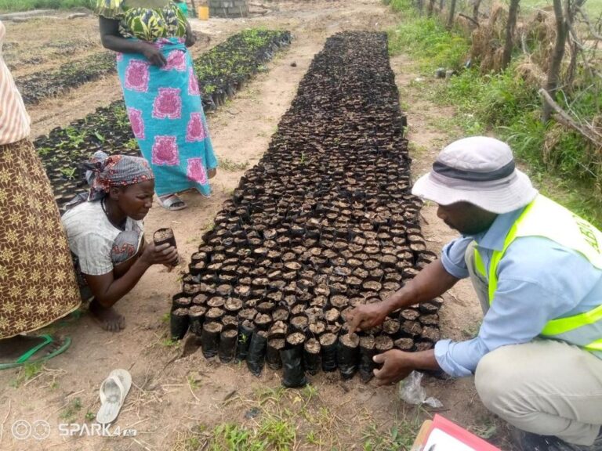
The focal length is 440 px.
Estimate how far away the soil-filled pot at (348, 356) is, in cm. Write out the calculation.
Edges: (348, 333), (345, 379)
Real size ~ 23.4 cm
Size in the image = sqrt((348 - 345)**2 + (379 - 333)**2) = 46 px
Depth = focal length * real size / size in the image = 440 * 23.4 / 46 = 223.8 cm
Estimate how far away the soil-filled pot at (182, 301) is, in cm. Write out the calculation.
Edges: (172, 300), (191, 300)
Real size ~ 11.5 cm
Size in the image = 191 - 172 = 19 px
Depth = focal length * real size / size in the image = 440 * 11.5 / 19 = 266.3 cm
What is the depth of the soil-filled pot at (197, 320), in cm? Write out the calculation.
Edges: (202, 305), (195, 334)
Real size ~ 16.6 cm
Size in the image = sqrt((202 - 195)**2 + (334 - 305)**2) = 30 px
Depth = focal length * real size / size in the image = 440 * 16.6 / 30 = 243.5 cm
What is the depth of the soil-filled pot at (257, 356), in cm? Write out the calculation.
Edges: (262, 330), (254, 375)
Real size ~ 23.4 cm
Size in the image = sqrt((262 - 254)**2 + (375 - 330)**2) = 46 px
Depth = focal length * real size / size in the image = 440 * 23.4 / 46 = 223.8 cm
